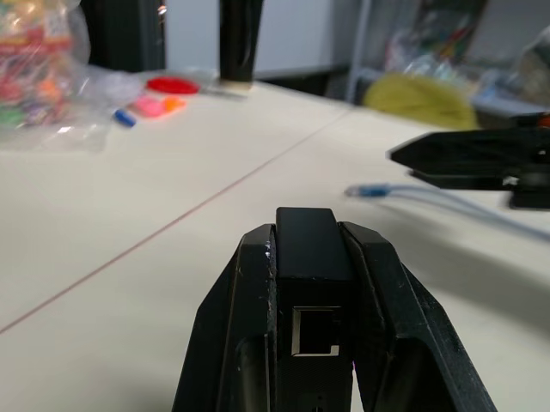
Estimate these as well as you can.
Distance of the small black box at pixel column 314, row 282 from the lens, in metres? Number only.
0.071

I'm checking: the spot at pixel column 410, row 96 further than 2.2 m from the camera?
no

Is it more than 0.2 m from the camera to the spot at pixel column 194, row 214?
yes

What's the as-the-crow-flies distance from the small black box at pixel column 314, row 282 to the spot at pixel column 410, row 96, in metres? Number only.
0.994

Depth estimate for the spot at pixel column 244, row 313, please. Use metres. Number only.
0.061

